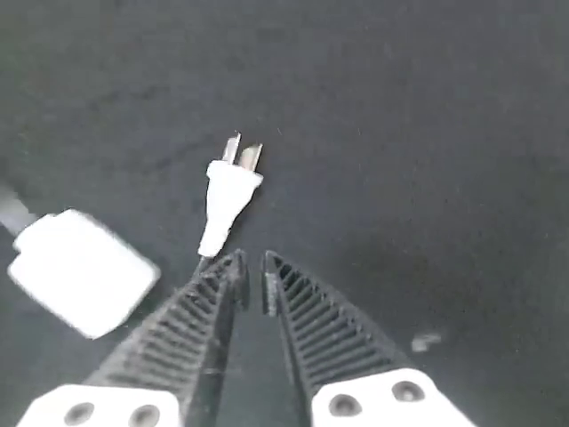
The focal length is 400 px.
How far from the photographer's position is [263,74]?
20.1 centimetres

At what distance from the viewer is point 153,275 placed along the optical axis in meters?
0.182

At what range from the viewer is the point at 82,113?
190mm

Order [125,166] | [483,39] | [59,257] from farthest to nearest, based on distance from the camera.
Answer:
[483,39] → [125,166] → [59,257]

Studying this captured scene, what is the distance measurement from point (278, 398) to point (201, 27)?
181mm

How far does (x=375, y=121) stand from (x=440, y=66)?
4.6cm

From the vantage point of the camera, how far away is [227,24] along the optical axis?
0.202m

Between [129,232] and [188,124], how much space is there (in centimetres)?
5.8

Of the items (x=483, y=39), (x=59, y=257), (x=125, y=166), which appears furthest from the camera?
(x=483, y=39)

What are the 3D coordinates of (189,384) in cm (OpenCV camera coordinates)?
(-1.8, 3.5, 7.9)

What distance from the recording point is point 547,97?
0.215m

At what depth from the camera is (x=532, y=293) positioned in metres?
0.201

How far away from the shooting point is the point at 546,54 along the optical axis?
0.217 m

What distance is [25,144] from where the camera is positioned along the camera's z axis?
0.186 m

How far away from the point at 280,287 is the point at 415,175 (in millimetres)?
119

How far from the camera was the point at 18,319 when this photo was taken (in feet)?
0.584

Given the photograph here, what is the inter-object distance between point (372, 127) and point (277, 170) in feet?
0.173

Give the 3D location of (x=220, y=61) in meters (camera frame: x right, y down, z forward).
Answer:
(-0.029, -0.072, 0.199)

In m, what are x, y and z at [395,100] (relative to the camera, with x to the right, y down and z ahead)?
(0.059, -0.055, 0.206)

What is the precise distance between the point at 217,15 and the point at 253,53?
26 mm

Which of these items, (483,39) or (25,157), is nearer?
(25,157)

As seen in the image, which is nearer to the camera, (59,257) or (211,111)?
(59,257)
